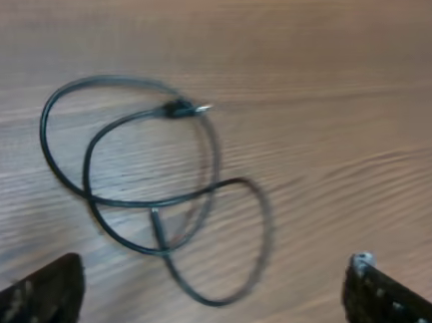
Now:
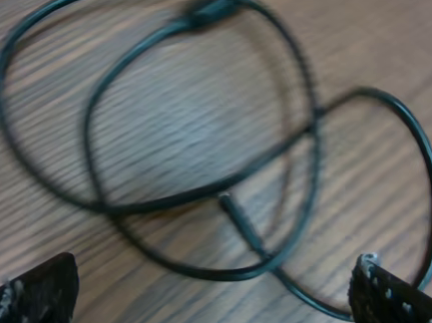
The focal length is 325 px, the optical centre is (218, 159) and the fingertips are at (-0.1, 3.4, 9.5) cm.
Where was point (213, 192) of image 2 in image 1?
[150, 207]
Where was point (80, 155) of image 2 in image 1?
[81, 163]
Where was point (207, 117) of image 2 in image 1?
[159, 165]
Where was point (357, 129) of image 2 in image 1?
[236, 200]
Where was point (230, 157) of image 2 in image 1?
[164, 192]
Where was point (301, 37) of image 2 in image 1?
[223, 141]
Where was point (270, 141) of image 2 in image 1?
[188, 190]
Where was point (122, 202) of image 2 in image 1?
[100, 196]
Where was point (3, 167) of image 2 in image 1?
[32, 155]
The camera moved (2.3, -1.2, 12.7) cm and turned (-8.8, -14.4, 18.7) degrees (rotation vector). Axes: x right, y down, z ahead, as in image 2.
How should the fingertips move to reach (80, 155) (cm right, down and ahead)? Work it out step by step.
Same point in image 1: (81, 163)
Lens distortion: small
Without the rotation = (81, 163) rotated by (8.8, 14.4, -18.7) degrees = (168, 143)
Disparity in x = 168 - 80 = 88 px
Pixels from centre = 168 - 218 = -50 px
Depth = (focal length * move right - pixels from centre * move ahead) / disparity = (325 * 2.3 - (-50) * 12.7) / 88 = (747.5 - (-635)) / 88 = 1382.5 / 88 = 15.7 cm
Right of the camera = (x - centre x) * depth / focal length = (80 - 218) * 15.7 / 325 = -6.7 cm
Down from the camera = (y - centre y) * depth / focal length = (155 - 159) * 15.7 / 325 = -0.2 cm
Offset = (right, down, depth) - fingertips = (-6.7, -0.2, 15.7) - (-0.1, 3.4, 9.5) = (-6.6, -3.6, 6.2) cm
Would closing now pinch that exact spot? no
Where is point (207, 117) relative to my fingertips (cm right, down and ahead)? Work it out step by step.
Same point in image 1: (159, 165)
Lens distortion: small
Without the rotation = (159, 165) rotated by (8.8, 14.4, -18.7) degrees = (237, 121)
Disparity in x = 237 - 207 = 30 px
Pixels from centre = 237 - 218 = 19 px
Depth = (focal length * move right - pixels from centre * move ahead) / disparity = (325 * 2.3 - 19 * 12.7) / 30 = (747.5 - 241.3) / 30 = 506.2 / 30 = 16.9 cm
Right of the camera = (x - centre x) * depth / focal length = (207 - 218) * 16.9 / 325 = -0.6 cm
Down from the camera = (y - centre y) * depth / focal length = (117 - 159) * 16.9 / 325 = -2.2 cm
Offset = (right, down, depth) - fingertips = (-0.6, -2.2, 16.9) - (-0.1, 3.4, 9.5) = (-0.5, -5.6, 7.4) cm
Would closing now pinch that exact spot? no
